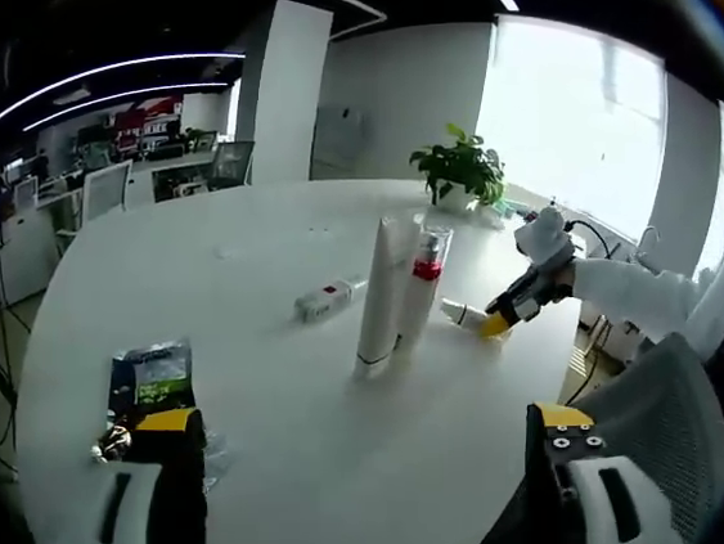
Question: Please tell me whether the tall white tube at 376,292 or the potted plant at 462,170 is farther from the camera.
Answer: Comparing the tall white tube at 376,292 with the potted plant at 462,170, the object at greater depth is the potted plant.

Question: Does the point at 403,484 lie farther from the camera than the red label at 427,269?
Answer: no

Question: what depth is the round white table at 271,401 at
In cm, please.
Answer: The camera sees the round white table at 271,401 at a depth of 23.9 cm.

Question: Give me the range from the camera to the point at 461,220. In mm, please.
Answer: The z-distance from the camera to the point at 461,220 is 960 mm.

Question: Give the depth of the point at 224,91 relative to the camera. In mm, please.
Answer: The estimated depth of the point at 224,91 from the camera is 4004 mm.

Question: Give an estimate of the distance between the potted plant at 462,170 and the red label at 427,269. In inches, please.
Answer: Straight-line distance, the potted plant at 462,170 to the red label at 427,269: 33.0 in.

